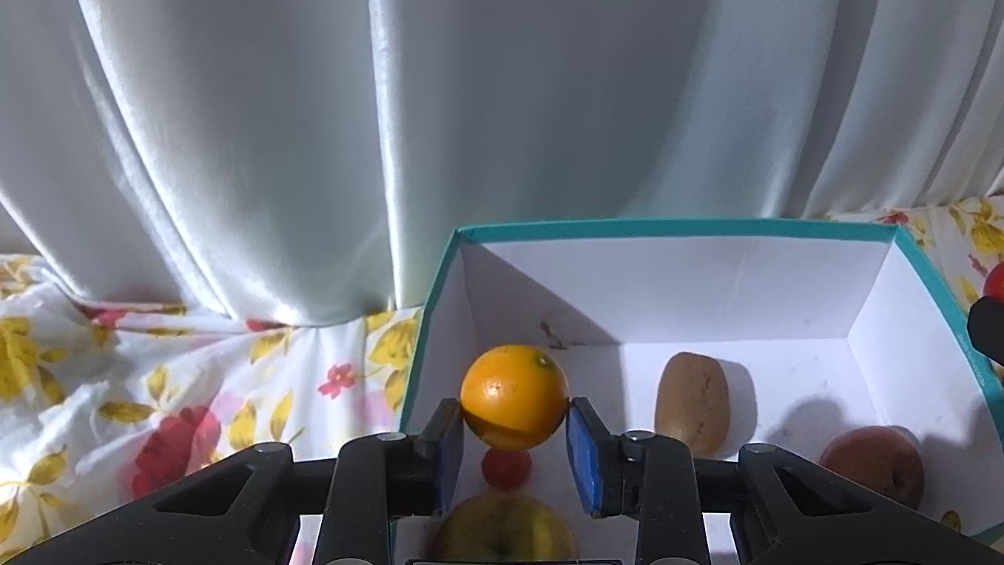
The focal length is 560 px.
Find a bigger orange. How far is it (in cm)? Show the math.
Position in the image: (515, 392)
Endpoints: (460, 397), (567, 397)
Size in the image = 567 - 460 = 107 px
Real size ~ 2.7 cm
Depth = focal length * real size / size in the image = 560 * 2.7 / 107 = 14.1 cm
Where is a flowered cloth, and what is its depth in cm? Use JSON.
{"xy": [58, 409], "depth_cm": 29.5}
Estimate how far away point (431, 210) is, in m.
0.35
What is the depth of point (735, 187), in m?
0.41
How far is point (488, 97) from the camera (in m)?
0.31
